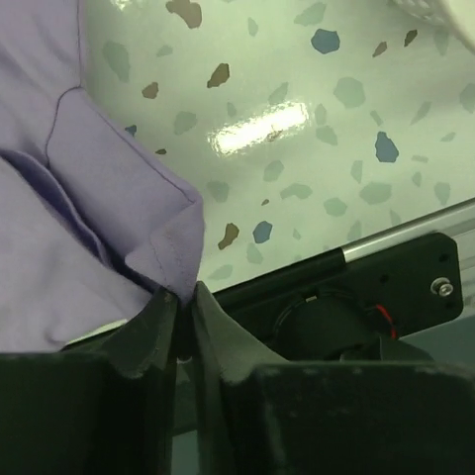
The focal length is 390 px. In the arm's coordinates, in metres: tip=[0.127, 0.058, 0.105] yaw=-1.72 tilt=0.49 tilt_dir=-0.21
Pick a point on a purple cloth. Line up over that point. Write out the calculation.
Purple cloth: at (25, 227)
Where the gripper would land: (184, 290)
Error right in the picture ≈ -0.094 m
Error up in the picture ≈ -0.006 m (as if seen from straight overhead; perspective puts the point's pixel above the landing spot)
Picture right, in the arm's axes = (cos(yaw), sin(yaw)) = (cos(-1.72), sin(-1.72)) = (-0.149, -0.989)
Picture up, in the arm's axes = (-sin(yaw), cos(yaw)) = (0.989, -0.149)
Move = error right * picture right + error up * picture up = -0.094 * (-0.149, -0.989) + (-0.006) * (0.989, -0.149) = (0.008, 0.094) m
Target = tip + move = (0.127, 0.058) + (0.008, 0.094) = (0.135, 0.152) m
Distance to move = sqrt(0.008^2 + 0.094^2) = 0.094 m
Already lined up (within 0.02 m)? 0.094 >= 0.02, so no
